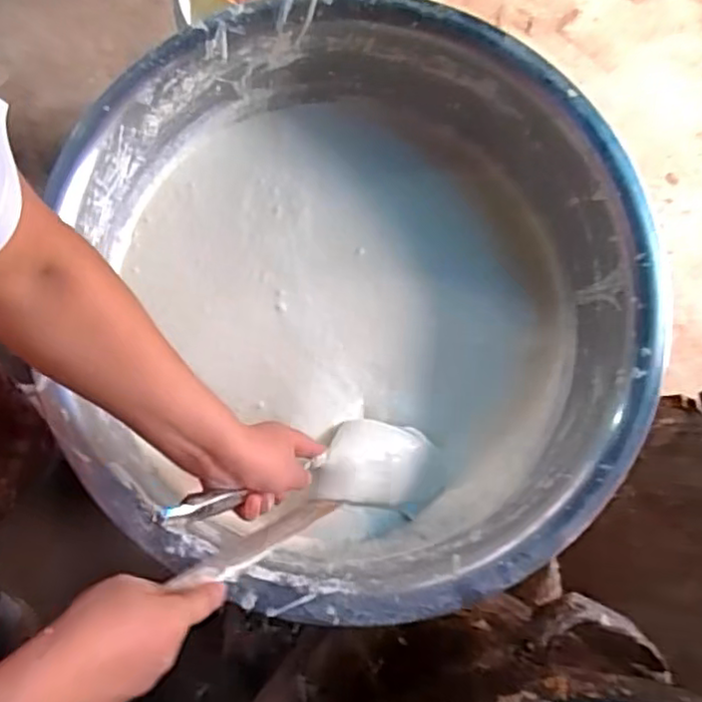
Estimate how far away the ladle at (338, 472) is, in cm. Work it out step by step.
Opposite edges: (161, 509), (416, 488)
Actual span ≈ 22.4 cm
Span in pixels = √((416 − 161)² + (509 − 488)²) = 256 px
Focal length ≈ 660 px
Distance = focal length × actual span / span in pixels = 660 × 22.4 / 256 = 57.7 cm
